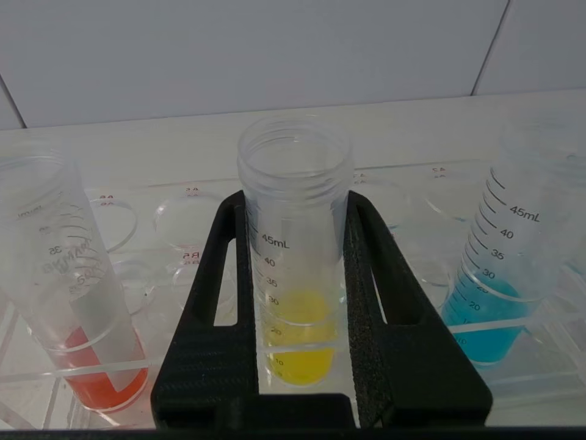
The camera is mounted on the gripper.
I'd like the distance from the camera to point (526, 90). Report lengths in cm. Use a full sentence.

Point (526, 90) lies at roughly 37.2 cm from the camera.

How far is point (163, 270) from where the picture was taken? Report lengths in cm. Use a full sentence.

Point (163, 270) sits 23.3 cm from the camera.

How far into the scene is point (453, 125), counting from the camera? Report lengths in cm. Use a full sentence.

Measured from the camera, point (453, 125) is 34.5 cm away.

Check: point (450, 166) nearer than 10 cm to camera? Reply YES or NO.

NO.

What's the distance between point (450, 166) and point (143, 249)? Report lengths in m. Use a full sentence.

In the real scene, point (450, 166) and point (143, 249) are separated by 0.230 m, point to point.

